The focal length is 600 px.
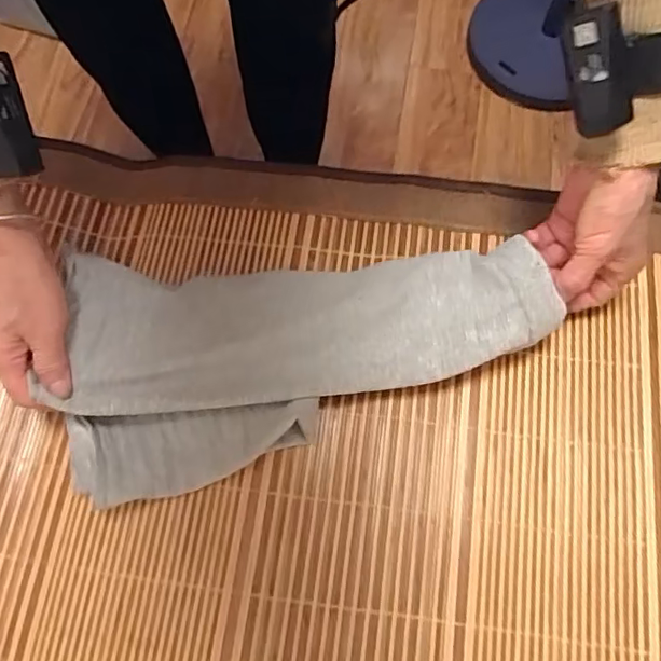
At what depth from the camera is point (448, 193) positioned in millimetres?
552

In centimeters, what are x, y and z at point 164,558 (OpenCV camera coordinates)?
(-12.6, 17.2, 45.4)

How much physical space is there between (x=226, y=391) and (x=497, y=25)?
3.273 ft

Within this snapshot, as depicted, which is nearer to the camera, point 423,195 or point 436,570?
point 436,570

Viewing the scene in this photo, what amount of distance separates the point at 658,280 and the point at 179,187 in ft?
1.42

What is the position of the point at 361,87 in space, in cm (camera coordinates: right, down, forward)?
(6.2, -48.1, 119.6)

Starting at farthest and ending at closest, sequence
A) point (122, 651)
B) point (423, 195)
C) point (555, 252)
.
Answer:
point (423, 195), point (555, 252), point (122, 651)

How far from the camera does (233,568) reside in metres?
0.45

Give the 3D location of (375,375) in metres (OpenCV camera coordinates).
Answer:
(0.035, 0.035, 0.464)

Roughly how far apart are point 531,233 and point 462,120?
0.74m

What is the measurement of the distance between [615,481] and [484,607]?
0.460ft

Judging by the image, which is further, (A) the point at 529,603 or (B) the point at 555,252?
(B) the point at 555,252

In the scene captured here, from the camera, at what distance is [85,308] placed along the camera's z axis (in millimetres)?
471

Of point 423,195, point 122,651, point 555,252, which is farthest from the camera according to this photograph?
point 423,195

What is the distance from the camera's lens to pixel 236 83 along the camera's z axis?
1203 mm

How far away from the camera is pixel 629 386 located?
1.598 feet

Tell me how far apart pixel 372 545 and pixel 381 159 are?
824 millimetres

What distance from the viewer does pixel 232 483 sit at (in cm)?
46.8

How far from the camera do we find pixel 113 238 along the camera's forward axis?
22.24 inches

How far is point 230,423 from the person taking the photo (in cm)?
47.1

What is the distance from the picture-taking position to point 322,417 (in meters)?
0.49

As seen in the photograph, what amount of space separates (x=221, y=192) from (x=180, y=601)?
0.35 metres

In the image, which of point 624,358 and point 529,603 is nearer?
point 529,603
